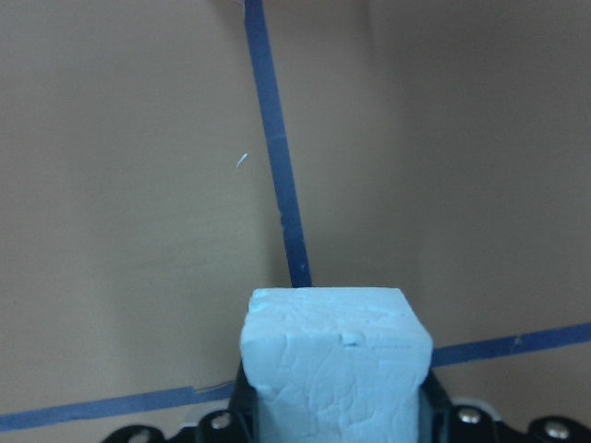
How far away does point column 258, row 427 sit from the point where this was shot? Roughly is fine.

0.13 metres

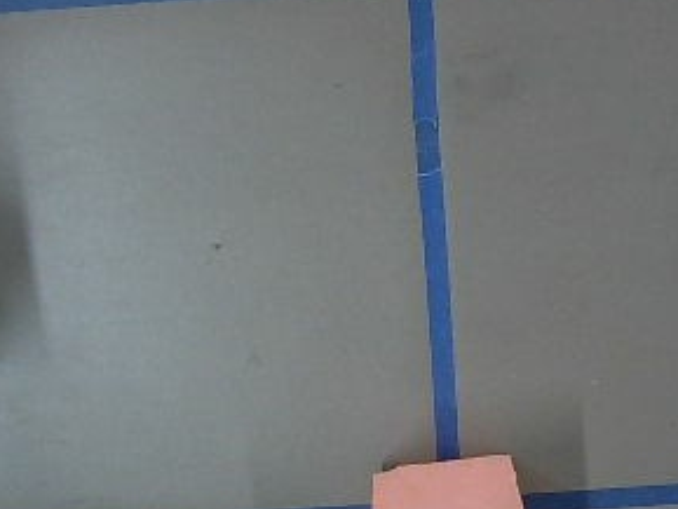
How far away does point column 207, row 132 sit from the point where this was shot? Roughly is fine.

0.46 metres

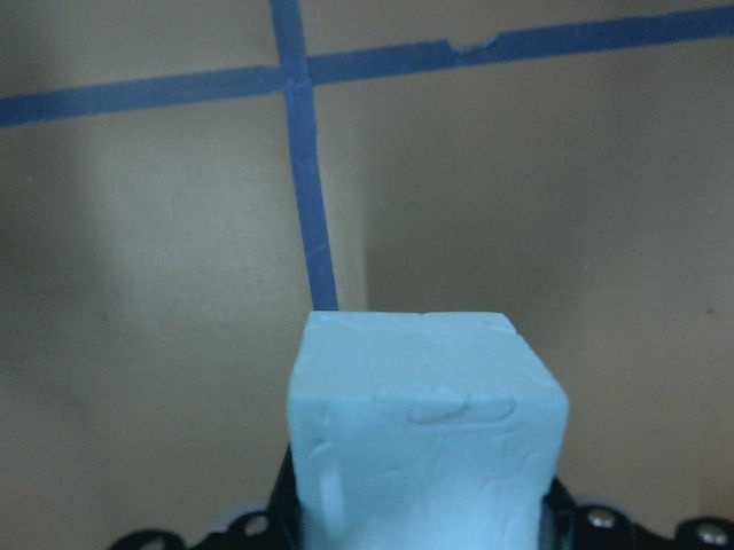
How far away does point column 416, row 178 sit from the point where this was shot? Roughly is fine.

0.20 metres

